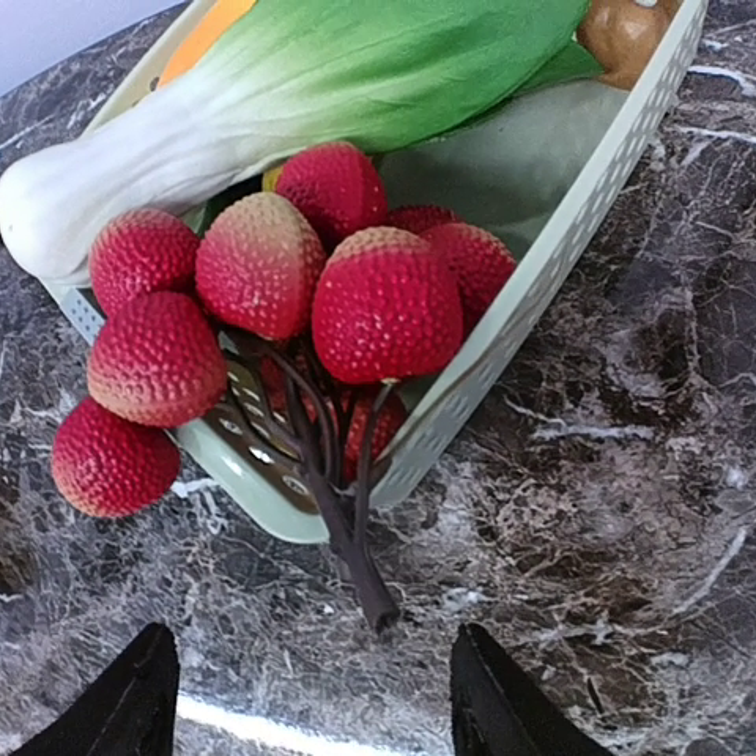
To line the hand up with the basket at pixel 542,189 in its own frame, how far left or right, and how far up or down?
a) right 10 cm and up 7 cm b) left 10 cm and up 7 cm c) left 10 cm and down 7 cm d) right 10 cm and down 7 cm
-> a)
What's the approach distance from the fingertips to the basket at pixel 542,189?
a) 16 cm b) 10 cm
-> a)
